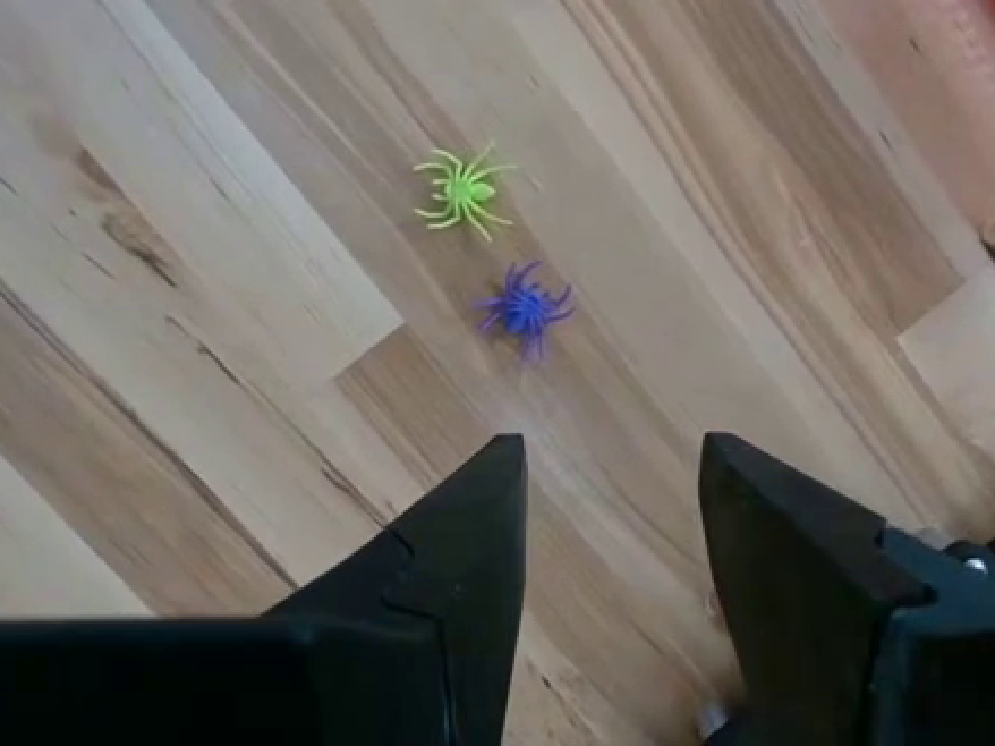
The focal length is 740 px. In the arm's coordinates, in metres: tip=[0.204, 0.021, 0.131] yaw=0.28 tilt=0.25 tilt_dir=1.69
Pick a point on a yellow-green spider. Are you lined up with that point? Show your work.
Yellow-green spider: at (463, 191)
Where the gripper would land: (567, 344)
Error right in the picture ≈ -0.036 m
Error up in the picture ≈ 0.052 m
Picture right, in the arm's axes = (cos(yaw), sin(yaw)) = (cos(0.28), sin(0.28)) = (0.961, 0.276)
Picture up, in the arm's axes = (-sin(yaw), cos(yaw)) = (-0.276, 0.961)
Move = error right * picture right + error up * picture up = -0.036 * (0.961, 0.276) + 0.052 * (-0.276, 0.961) = (-0.049, 0.040) m
Target = tip + move = (0.204, 0.021) + (-0.049, 0.040) = (0.155, 0.061) m
Length of the move = sqrt((-0.049)^2 + 0.040^2) = 0.063 m
Lined up (within 0.02 m)? 0.063 >= 0.02, so no
